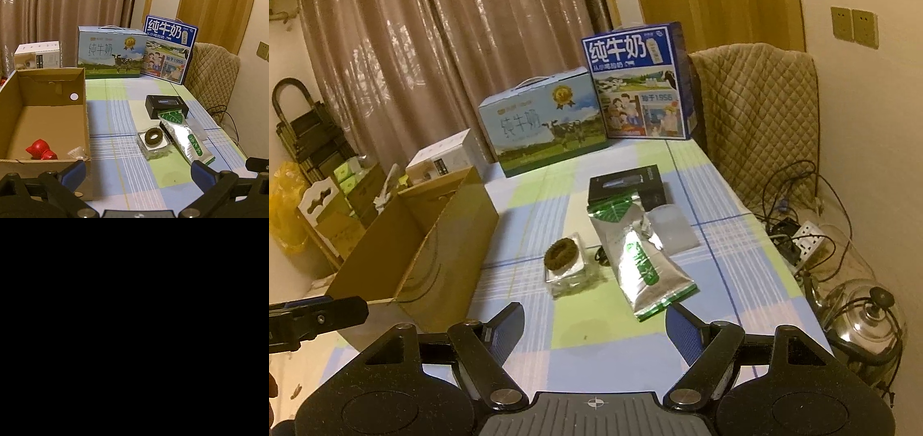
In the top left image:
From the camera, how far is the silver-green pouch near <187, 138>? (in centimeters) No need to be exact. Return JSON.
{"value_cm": 44}
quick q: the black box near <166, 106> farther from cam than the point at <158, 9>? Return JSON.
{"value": false}
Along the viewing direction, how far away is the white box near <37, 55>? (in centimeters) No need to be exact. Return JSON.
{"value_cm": 56}
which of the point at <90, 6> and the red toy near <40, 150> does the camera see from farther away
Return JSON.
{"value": "point at <90, 6>"}
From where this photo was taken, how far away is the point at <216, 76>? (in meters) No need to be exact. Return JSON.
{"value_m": 0.95}
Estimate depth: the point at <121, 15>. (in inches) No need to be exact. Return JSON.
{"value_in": 56}
